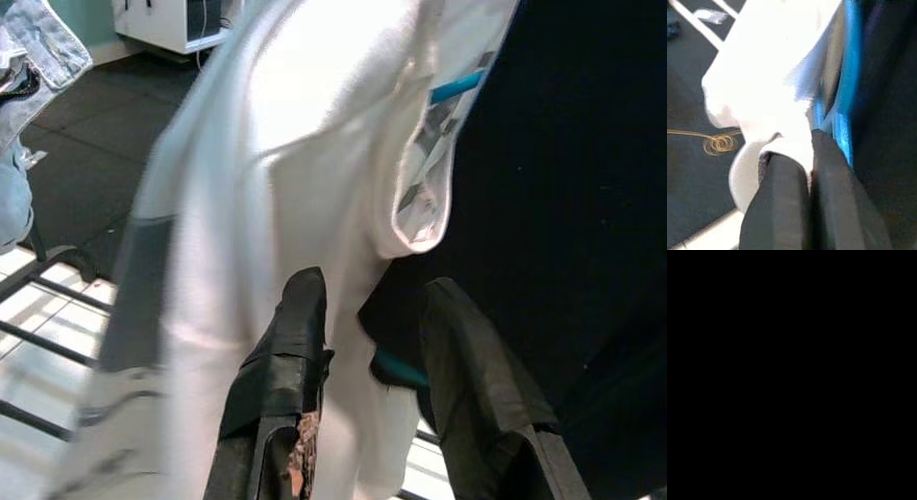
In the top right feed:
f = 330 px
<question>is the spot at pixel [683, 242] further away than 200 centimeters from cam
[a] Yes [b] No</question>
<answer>b</answer>
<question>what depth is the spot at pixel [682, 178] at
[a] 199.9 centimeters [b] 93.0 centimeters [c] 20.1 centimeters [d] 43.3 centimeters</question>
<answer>b</answer>
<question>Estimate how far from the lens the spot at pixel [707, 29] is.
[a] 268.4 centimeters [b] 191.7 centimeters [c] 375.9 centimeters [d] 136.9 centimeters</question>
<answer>d</answer>
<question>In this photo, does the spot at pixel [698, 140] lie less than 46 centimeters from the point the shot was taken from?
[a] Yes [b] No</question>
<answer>b</answer>
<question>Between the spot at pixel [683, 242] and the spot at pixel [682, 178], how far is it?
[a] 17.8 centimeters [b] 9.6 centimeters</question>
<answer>a</answer>
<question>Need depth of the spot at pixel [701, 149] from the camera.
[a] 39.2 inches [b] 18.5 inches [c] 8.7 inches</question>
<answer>a</answer>
